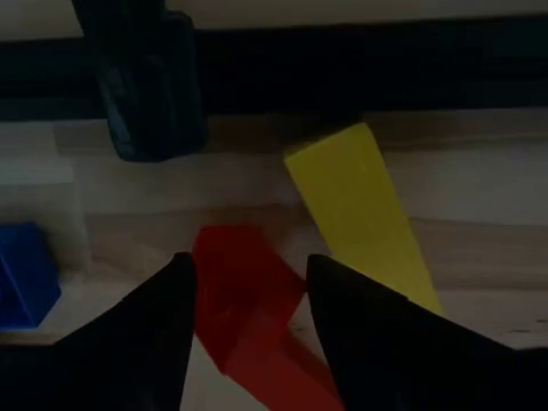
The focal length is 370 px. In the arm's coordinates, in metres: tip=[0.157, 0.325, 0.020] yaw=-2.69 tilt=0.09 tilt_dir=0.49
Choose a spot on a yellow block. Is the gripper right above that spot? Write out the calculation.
Yellow block: at (363, 217)
Where the gripper would land: (255, 256)
Gap right in the image ≈ 0.030 m
Gap up in the image ≈ 0.016 m
Image right, in the arm's axes = (cos(yaw), sin(yaw)) = (cos(-2.69), sin(-2.69)) = (-0.900, -0.436)
Image up, in the arm's axes = (-sin(yaw), cos(yaw)) = (0.436, -0.900)
Move = gap right × image right + gap up × image up = 0.030 × (-0.900, -0.436) + 0.016 × (0.436, -0.900) = (-0.020, -0.027) m
New position = tip + move = (0.157, 0.325) + (-0.020, -0.027) = (0.137, 0.298) m
Distance to move = √((-0.020)² + (-0.027)²) = 0.034 m
Lined up (within 0.02 m)? 0.034 ≥ 0.02, so no
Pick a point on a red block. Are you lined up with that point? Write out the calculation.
Red block: at (236, 299)
Where the gripper would land: (255, 256)
Gap right in the image ≈ -0.006 m
Gap up in the image ≈ -0.015 m
Image right, in the arm's axes = (cos(yaw), sin(yaw)) = (cos(-2.69), sin(-2.69)) = (-0.900, -0.436)
Image up, in the arm's axes = (-sin(yaw), cos(yaw)) = (0.436, -0.900)
Move = gap right × image right + gap up × image up = -0.006 × (-0.900, -0.436) + (-0.015) × (0.436, -0.900) = (-0.001, 0.016) m
New position = tip + move = (0.157, 0.325) + (-0.001, 0.016) = (0.156, 0.341) m
Distance to move = √((-0.001)² + 0.016²) = 0.016 m
Lined up (within 0.02 m)? 0.016 < 0.02, so yes
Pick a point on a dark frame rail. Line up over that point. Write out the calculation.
Dark frame rail: at (333, 57)
Where the gripper would land: (255, 256)
Gap right in the image ≈ 0.018 m
Gap up in the image ≈ 0.059 m
Image right, in the arm's axes = (cos(yaw), sin(yaw)) = (cos(-2.69), sin(-2.69)) = (-0.900, -0.436)
Image up, in the arm's axes = (-sin(yaw), cos(yaw)) = (0.436, -0.900)
Move = gap right × image right + gap up × image up = 0.018 × (-0.900, -0.436) + 0.059 × (0.436, -0.900) = (0.010, -0.061) m
New position = tip + move = (0.157, 0.325) + (0.010, -0.061) = (0.167, 0.264) m
Distance to move = √(0.010² + (-0.061)²) = 0.062 m
Already lined up (within 0.02 m)? 0.062 ≥ 0.02, so no
